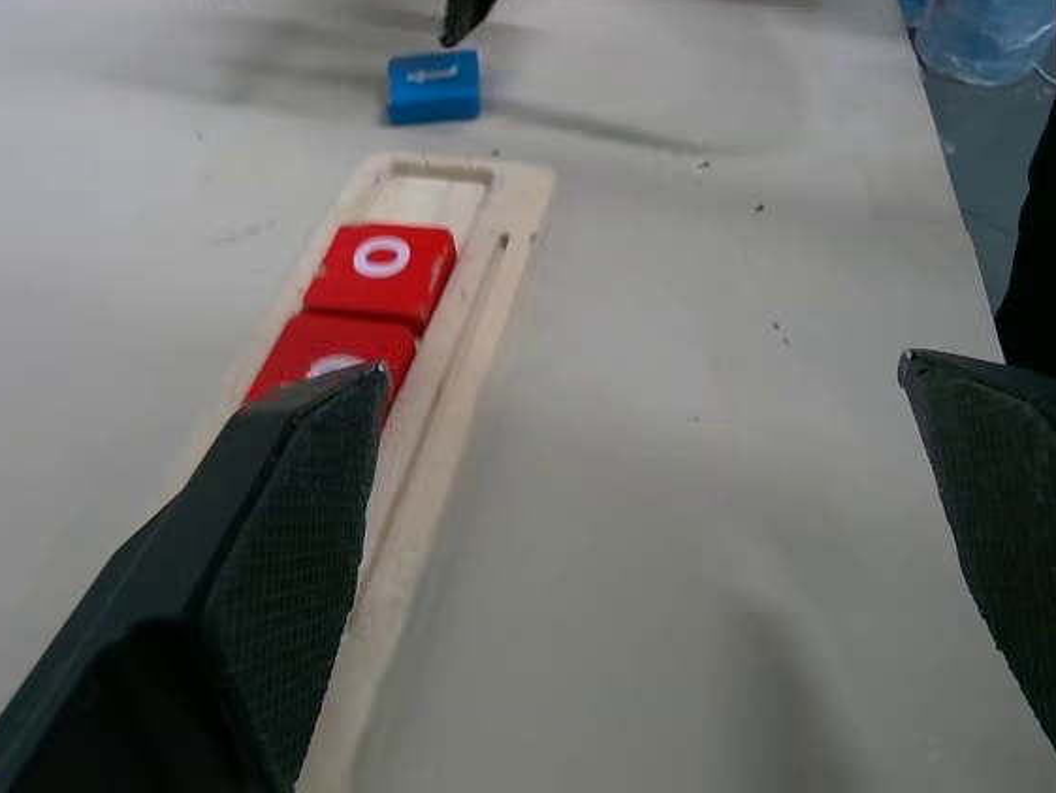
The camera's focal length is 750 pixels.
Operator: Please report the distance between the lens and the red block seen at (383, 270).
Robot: 18.8 cm
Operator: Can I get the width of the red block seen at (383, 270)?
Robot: 3.3 cm
